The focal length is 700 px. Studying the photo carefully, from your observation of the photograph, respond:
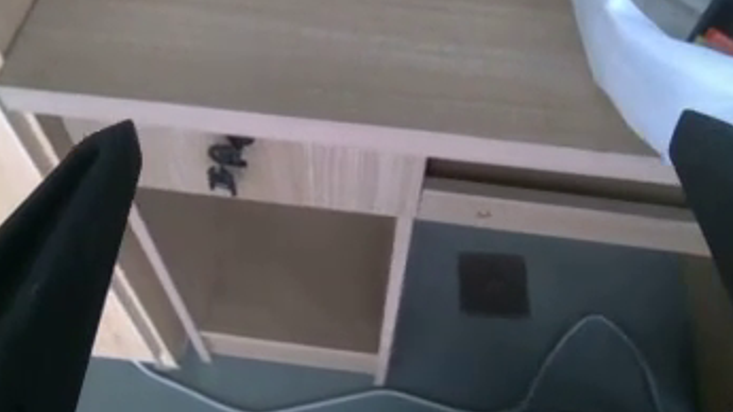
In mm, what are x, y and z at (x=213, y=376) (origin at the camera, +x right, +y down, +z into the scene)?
(-241, 267, 1106)

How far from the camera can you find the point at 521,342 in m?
1.152

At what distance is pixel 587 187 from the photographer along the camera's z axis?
0.587 m

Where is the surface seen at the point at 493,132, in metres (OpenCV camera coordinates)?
(0.085, -0.049, 0.484)

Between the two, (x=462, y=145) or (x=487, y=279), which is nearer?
(x=462, y=145)

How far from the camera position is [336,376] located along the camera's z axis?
111.3 centimetres

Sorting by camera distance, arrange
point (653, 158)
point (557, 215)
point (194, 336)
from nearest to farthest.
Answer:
point (653, 158), point (557, 215), point (194, 336)

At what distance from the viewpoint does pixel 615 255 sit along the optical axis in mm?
1252

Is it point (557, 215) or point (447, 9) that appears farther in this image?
point (557, 215)

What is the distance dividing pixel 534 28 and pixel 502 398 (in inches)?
28.07

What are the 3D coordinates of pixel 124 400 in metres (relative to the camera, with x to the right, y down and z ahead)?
(-0.374, 0.299, 1.082)

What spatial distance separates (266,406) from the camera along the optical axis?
1085 mm

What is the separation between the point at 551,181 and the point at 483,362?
1.999 ft

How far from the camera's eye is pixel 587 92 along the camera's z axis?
511mm

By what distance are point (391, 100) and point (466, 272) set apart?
757 mm

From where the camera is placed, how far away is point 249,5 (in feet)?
1.760

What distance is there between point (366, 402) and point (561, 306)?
36.0 cm

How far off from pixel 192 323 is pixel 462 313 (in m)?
0.447

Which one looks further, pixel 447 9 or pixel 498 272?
pixel 498 272

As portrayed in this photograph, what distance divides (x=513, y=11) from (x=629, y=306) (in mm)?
786

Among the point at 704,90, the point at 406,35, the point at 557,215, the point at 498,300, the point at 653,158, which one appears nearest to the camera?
the point at 704,90

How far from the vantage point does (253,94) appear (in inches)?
19.32

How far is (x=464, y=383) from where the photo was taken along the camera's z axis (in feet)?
3.657
